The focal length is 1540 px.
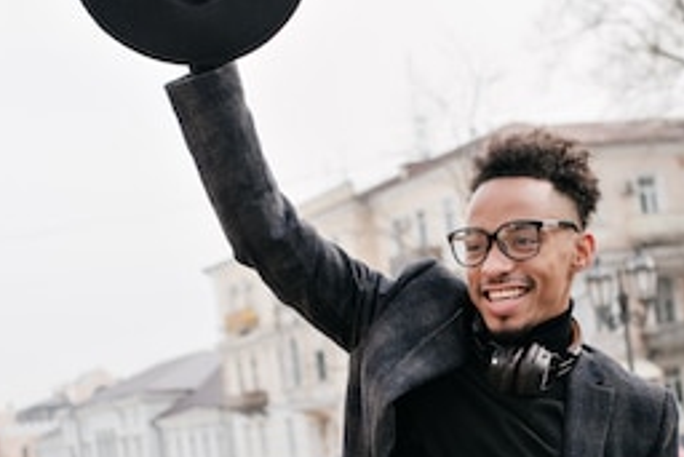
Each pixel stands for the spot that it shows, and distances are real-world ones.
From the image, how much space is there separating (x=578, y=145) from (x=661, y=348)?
4979 cm

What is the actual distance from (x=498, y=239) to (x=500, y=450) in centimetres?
37

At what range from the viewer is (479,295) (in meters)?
2.67

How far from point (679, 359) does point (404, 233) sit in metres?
10.4

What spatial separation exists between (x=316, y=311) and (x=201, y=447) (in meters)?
74.1

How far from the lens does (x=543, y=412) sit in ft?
8.55

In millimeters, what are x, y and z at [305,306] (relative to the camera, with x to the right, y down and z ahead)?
(-64, 138, 2731)

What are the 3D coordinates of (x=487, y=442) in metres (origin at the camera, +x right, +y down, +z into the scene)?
(0.25, 0.36, 2.58)

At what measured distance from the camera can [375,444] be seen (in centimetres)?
255

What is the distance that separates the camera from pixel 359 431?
266 cm

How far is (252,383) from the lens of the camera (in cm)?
6982

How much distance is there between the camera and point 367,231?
60.1 m

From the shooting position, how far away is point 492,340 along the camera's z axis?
8.72 ft

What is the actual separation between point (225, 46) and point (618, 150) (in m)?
52.5

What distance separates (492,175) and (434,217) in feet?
169

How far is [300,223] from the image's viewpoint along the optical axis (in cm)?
263

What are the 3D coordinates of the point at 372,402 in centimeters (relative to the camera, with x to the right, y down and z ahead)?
(5, 29, 259)

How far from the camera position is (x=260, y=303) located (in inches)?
2730
